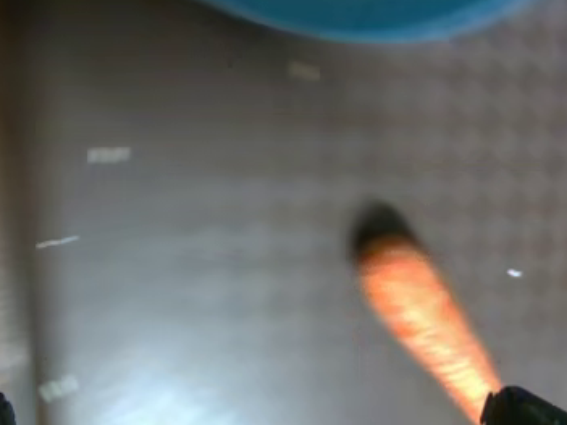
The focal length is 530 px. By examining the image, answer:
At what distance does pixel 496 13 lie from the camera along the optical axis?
216 mm

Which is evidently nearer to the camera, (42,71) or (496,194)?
(42,71)

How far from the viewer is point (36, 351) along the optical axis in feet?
0.57

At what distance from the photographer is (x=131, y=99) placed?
17.3cm

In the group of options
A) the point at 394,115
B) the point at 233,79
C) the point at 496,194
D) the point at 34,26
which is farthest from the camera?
the point at 496,194

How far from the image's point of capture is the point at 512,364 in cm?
25.0

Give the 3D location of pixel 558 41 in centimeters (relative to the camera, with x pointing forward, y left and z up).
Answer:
(22.8, -11.4, 7.1)

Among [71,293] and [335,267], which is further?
[335,267]

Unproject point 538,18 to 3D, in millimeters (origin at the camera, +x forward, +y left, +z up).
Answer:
(223, -103, 79)

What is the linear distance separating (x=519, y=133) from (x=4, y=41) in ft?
0.66

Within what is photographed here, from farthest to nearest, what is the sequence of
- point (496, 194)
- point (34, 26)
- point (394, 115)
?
1. point (496, 194)
2. point (394, 115)
3. point (34, 26)

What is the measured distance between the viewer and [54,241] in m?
0.17

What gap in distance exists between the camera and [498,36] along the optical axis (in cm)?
21.8

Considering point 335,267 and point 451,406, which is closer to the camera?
point 335,267

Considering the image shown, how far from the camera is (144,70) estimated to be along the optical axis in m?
0.17

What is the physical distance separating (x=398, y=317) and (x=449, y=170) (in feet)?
0.21

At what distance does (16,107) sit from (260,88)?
3.20 inches

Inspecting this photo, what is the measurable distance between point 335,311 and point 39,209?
11.8cm

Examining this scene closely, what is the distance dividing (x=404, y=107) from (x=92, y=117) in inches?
4.59

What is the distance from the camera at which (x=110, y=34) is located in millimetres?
168

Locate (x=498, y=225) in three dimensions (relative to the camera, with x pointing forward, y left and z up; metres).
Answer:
(0.233, -0.092, -0.006)

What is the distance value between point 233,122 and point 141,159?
1.37 inches

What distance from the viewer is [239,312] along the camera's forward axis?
19.9 cm
